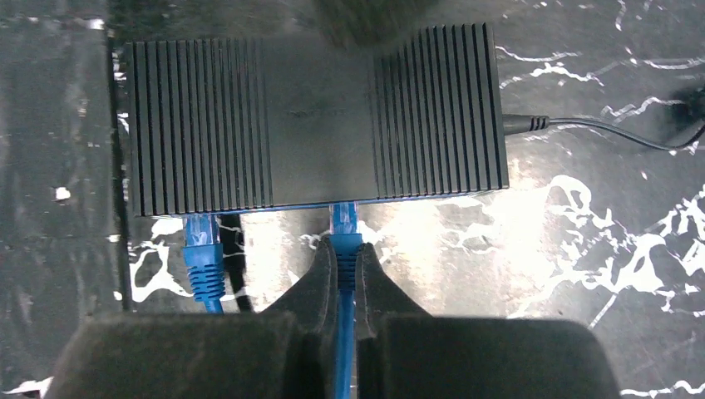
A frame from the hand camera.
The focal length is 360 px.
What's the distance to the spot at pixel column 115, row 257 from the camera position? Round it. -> ~16cm
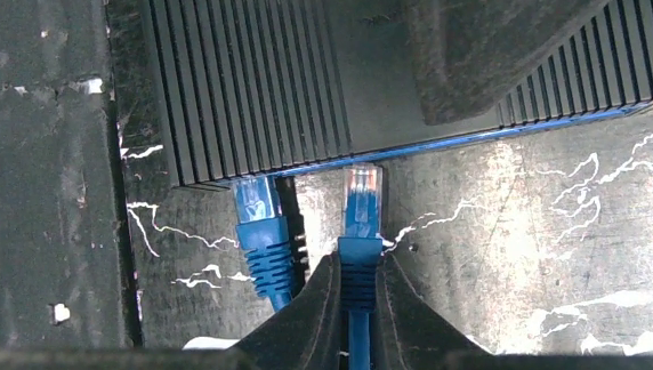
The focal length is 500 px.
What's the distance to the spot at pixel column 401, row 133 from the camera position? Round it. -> ~14cm
